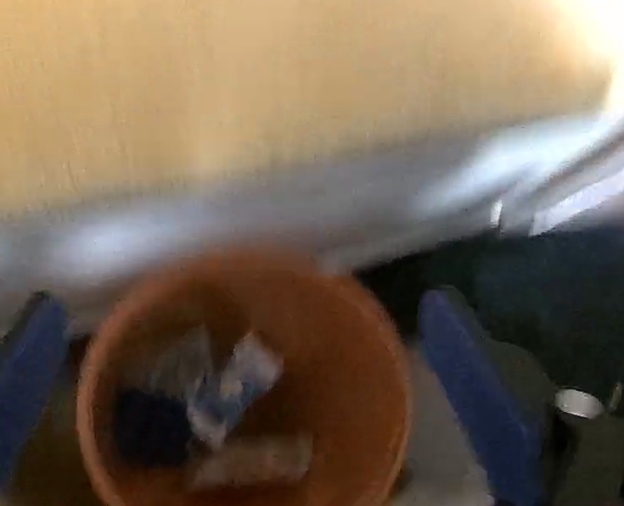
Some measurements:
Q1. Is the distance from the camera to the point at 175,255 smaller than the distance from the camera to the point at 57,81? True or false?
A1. False.

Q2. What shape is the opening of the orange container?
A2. Round

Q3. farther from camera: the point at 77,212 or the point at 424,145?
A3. point at 424,145

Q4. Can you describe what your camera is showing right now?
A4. It's a blurry view between two blue gripper fingers of an orange round container holding a few crumpled wrapper-like items, near a tan surface with a grey edge.

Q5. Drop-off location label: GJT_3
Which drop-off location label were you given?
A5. GJT_3

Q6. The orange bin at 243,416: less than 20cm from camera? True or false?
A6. False.

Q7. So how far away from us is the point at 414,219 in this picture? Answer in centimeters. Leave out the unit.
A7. 54.2

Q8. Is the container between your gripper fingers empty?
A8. No, there are a few items inside it.

